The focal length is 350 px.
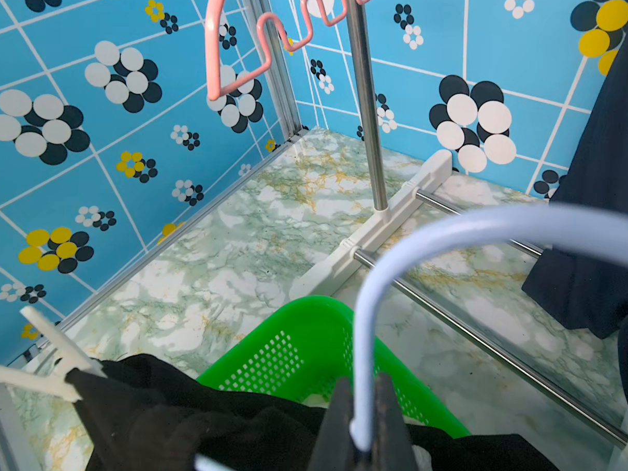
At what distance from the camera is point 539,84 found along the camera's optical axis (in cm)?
45.2

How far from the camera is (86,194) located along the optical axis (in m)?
0.642

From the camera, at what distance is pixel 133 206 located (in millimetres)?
710

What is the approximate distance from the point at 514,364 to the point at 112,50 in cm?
73.9

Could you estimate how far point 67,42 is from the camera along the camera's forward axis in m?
0.538

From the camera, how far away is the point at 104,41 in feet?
1.865

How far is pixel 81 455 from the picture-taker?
0.482 metres

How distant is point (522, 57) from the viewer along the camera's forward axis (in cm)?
44.5

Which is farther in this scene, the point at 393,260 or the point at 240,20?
the point at 240,20

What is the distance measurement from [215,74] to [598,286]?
437 millimetres

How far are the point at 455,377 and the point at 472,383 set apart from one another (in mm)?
20

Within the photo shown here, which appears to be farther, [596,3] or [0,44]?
[0,44]

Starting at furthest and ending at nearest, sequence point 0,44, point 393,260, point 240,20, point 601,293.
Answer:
point 240,20
point 0,44
point 601,293
point 393,260

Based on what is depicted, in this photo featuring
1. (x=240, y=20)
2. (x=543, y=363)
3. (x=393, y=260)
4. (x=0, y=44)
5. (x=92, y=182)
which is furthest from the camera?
(x=240, y=20)

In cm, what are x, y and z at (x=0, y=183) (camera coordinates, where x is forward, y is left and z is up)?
(55.7, 46.0, 7.6)

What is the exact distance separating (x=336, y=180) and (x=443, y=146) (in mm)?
222

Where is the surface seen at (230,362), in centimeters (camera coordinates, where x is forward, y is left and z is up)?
(40.9, 8.8, -12.8)

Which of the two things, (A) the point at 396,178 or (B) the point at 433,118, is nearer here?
(B) the point at 433,118

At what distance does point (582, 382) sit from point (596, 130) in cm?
27.1

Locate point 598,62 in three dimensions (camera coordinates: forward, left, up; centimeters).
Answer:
(39.1, -36.4, 20.6)

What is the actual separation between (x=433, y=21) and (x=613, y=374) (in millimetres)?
504

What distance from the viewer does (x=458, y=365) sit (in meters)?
0.441

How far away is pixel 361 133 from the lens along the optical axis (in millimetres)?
768
